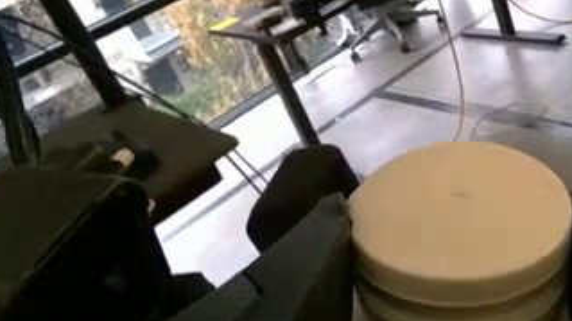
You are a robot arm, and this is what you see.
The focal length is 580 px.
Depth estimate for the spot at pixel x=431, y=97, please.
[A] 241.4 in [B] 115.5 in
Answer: B
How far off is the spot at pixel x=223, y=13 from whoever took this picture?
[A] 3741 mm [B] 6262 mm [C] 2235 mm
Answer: A
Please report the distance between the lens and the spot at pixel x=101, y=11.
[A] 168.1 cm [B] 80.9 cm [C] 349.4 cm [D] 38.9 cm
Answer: C
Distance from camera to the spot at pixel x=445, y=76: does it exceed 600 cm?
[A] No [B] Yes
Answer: A
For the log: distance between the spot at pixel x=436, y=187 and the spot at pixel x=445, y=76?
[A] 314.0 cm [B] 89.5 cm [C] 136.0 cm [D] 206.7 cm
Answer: A
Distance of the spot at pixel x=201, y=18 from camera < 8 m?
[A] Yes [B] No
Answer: A
